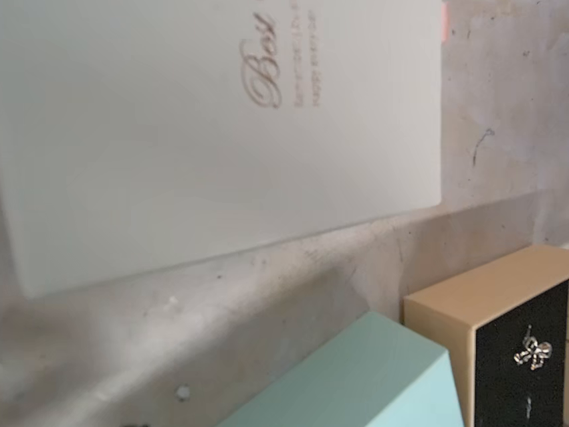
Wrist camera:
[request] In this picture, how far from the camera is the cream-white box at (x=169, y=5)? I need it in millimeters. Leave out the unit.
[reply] 75
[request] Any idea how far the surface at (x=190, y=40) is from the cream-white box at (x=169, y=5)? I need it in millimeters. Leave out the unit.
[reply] 6
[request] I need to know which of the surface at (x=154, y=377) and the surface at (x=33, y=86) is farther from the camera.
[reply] surface at (x=154, y=377)
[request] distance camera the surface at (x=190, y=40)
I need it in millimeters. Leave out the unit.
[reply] 78
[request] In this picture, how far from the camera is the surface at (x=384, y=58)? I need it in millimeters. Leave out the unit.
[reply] 98
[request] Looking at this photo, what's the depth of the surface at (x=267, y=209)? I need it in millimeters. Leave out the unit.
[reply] 90
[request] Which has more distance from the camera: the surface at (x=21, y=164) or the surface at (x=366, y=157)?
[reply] surface at (x=366, y=157)
